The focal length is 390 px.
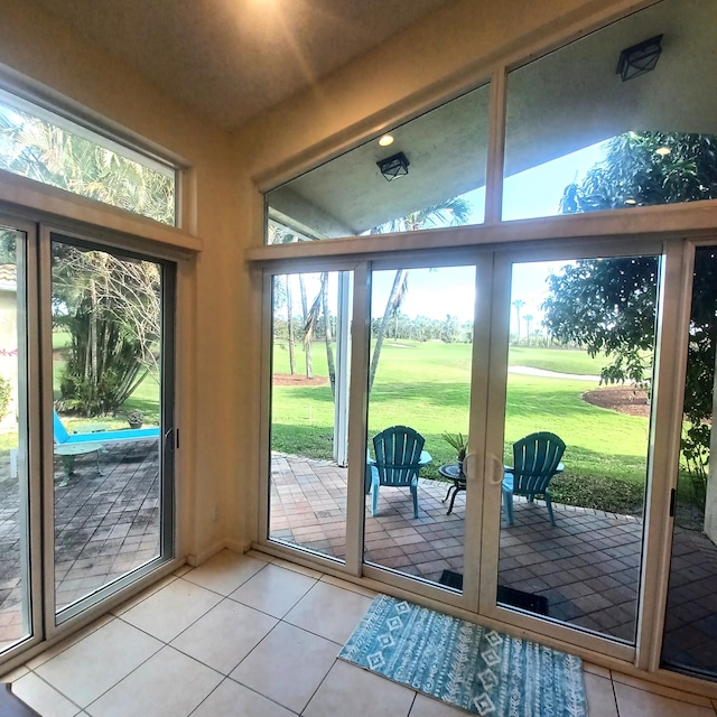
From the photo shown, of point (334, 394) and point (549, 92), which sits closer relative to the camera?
point (549, 92)

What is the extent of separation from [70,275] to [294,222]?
1.44 m

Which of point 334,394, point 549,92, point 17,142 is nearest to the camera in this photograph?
point 17,142

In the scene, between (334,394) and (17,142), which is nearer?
(17,142)

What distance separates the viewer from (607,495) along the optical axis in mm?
2170

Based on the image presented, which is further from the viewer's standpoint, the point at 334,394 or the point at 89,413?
the point at 334,394

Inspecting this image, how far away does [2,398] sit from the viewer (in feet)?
6.22

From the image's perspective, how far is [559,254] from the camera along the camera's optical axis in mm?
2094

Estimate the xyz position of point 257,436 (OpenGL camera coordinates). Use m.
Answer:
(-0.79, -0.61, -3.02)

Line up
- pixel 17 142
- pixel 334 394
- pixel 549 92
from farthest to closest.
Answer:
pixel 334 394 → pixel 549 92 → pixel 17 142

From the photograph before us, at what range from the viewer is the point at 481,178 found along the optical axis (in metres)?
2.25

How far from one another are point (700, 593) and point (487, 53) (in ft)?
10.1

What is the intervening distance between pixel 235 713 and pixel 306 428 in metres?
1.64

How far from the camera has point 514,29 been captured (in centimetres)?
206

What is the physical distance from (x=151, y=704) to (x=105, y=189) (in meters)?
2.65

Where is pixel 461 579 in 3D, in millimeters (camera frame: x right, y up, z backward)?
(652, -1407, -2461)

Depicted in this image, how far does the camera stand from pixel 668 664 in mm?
2000

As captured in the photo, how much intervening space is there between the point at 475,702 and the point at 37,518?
2.37m

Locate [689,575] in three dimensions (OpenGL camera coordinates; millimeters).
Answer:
(1702, -1114, -1989)

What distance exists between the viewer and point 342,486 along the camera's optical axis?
292 centimetres

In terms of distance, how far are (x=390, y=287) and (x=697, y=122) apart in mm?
1720

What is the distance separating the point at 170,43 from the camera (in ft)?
7.09

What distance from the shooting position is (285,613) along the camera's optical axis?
238 cm
